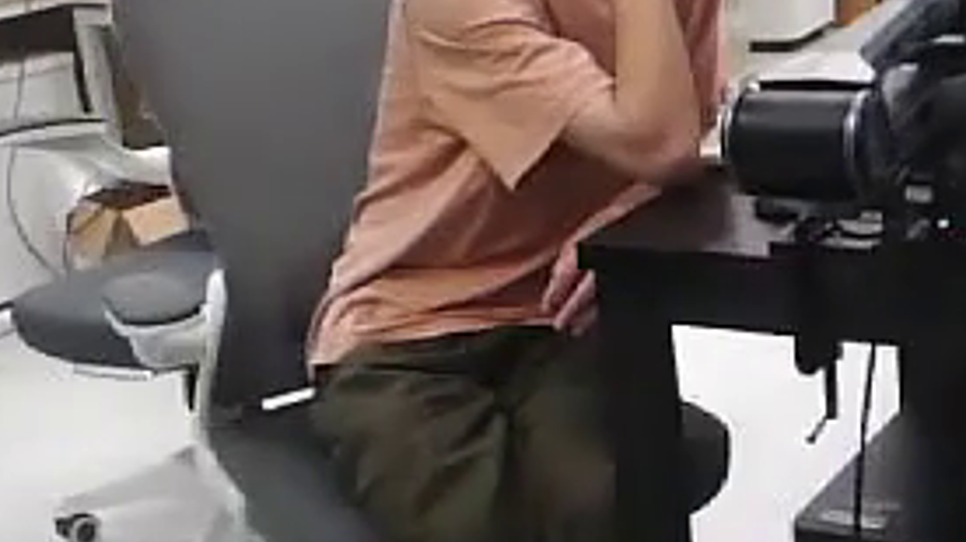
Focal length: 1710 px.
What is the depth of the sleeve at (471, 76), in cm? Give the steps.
Physical span ≈ 15.5 cm
Edge pixels: (432, 118), (541, 4)
Span in pixels = sqrt((541 - 432)^2 + (118 - 4)^2) = 158 px
Depth = focal length * physical span / span in pixels = 1710 * 15.5 / 158 = 167.8 cm
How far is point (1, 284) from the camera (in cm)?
361.9
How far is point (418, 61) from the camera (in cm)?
162.6
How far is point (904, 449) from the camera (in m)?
1.83
